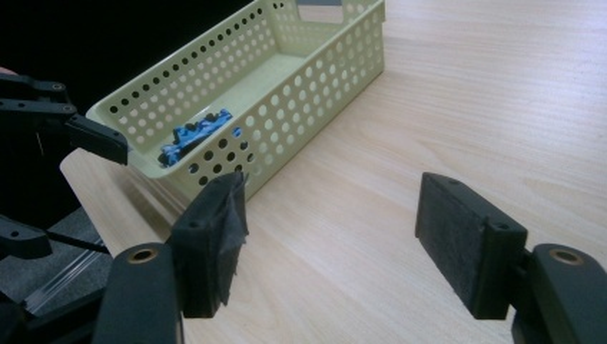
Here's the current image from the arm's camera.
What's the range from the camera to pixel (480, 68), in m? Use a full sentence.
Answer:
The distance from the camera to pixel (480, 68) is 0.330 metres.
What's the 3D distance pixel (533, 39) to pixel (480, 68), in m? Use a full sentence.
Answer:
The 3D distance between pixel (533, 39) and pixel (480, 68) comes to 0.071 metres.
Report the point-to-point distance between pixel (354, 50) and pixel (431, 169). (Unit: m) Use a full sentence.
Answer:
Pixel (354, 50) and pixel (431, 169) are 0.146 metres apart.
the camera and pixel (407, 211) more than 0.4 metres apart? True or false?
Answer:
false
Pixel (337, 254) or pixel (533, 39): which one is nearer the camera? Use a full sentence.
Answer:
Out of pixel (337, 254) and pixel (533, 39), closest to the camera is pixel (337, 254).
